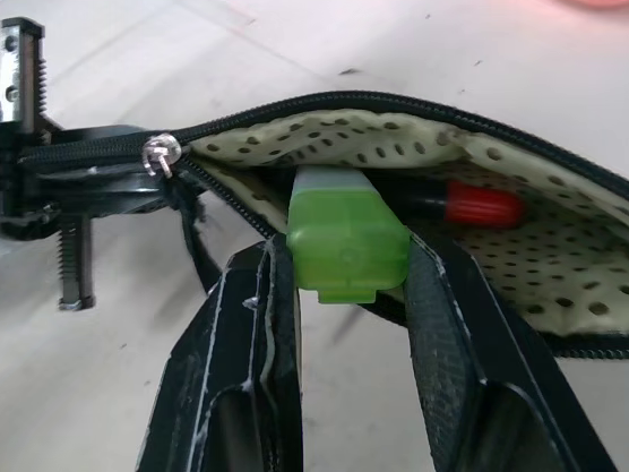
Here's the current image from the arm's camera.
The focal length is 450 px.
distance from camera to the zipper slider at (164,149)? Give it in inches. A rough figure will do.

Close to 5 inches.

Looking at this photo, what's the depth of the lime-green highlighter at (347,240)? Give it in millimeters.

I'd estimate 90 millimeters.

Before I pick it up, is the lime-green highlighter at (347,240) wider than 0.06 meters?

No.

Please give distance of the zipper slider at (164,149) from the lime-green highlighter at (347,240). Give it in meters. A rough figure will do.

I'd say 0.06 meters.

